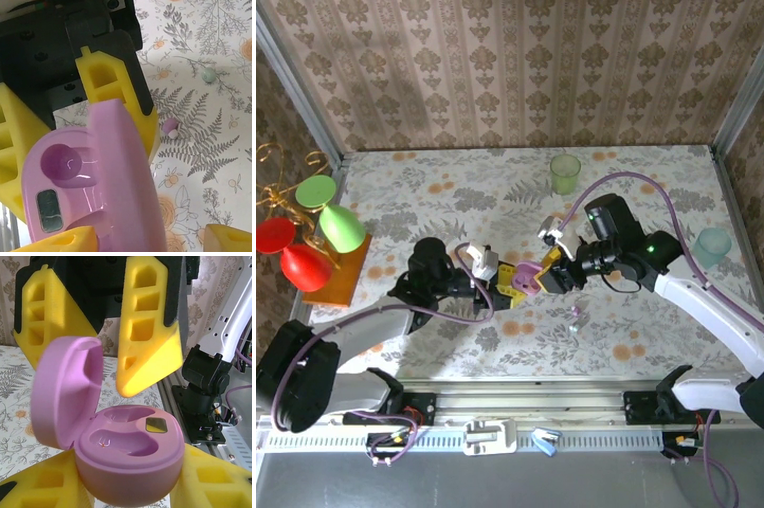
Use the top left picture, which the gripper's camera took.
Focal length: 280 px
**Question:** Q: lateral offset of the pink-and-white earbud at 171,128 from the end effector's fingertips. Use millimeters. No need to be exact.
**Answer:** right by 31

**Question:** How far is the mint earbud at 208,75 from where the fingertips are? Use millimeters. No need to be exact. Digits only.
**Answer:** 311

**Question:** Tell me the along-axis distance from the gripper's tips to the pink-and-white earbud at 171,128. Use millimeters. No need to be exact. Digits only.
**Answer:** 252

